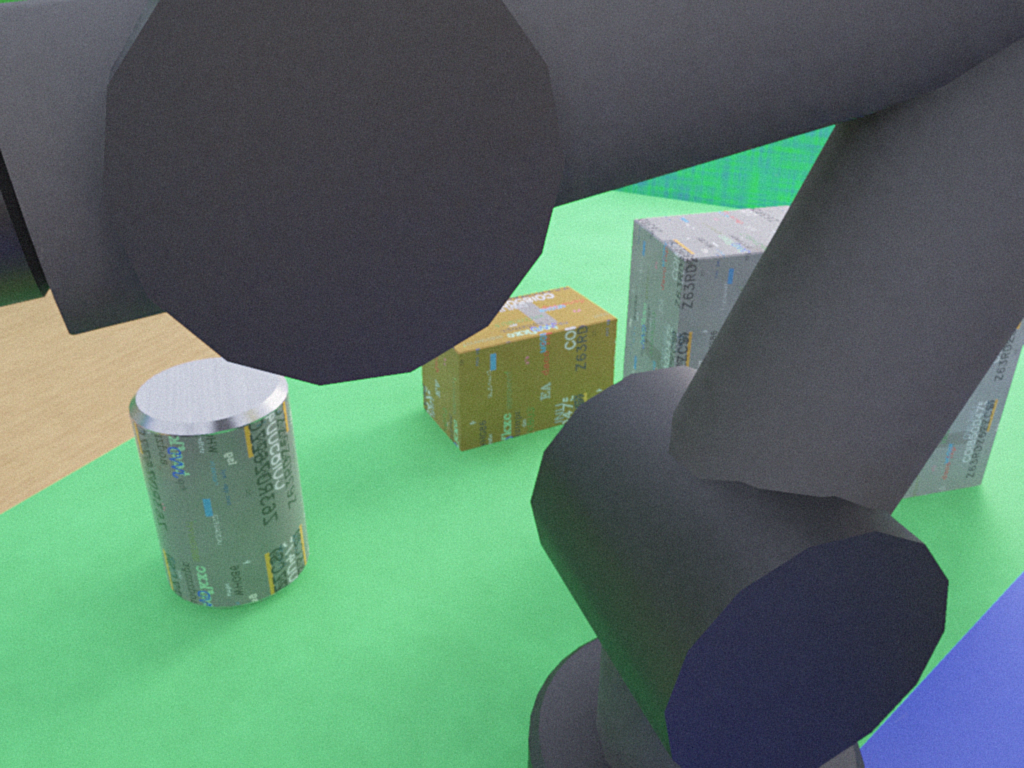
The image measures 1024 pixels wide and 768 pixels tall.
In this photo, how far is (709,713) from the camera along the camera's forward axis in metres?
0.255

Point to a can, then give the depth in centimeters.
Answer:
(222, 481), 41.7 centimeters

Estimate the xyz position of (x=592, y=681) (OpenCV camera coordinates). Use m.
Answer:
(0.033, 0.122, 0.368)

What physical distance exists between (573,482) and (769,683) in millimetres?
89

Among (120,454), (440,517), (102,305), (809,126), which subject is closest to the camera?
(102,305)

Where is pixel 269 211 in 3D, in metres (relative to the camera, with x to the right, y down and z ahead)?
(-0.050, -0.036, 0.187)

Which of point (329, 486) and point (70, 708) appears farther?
point (329, 486)

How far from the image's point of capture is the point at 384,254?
0.654ft

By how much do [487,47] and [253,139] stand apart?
0.170 feet

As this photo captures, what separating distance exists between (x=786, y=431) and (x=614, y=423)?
0.067 meters

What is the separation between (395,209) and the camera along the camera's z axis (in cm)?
19.6

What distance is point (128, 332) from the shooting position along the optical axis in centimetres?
283.5

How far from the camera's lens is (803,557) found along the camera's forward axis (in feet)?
0.782

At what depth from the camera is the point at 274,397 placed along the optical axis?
0.428 meters

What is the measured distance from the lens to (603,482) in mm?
295

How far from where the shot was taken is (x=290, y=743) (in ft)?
1.258

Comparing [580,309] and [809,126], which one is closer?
[809,126]
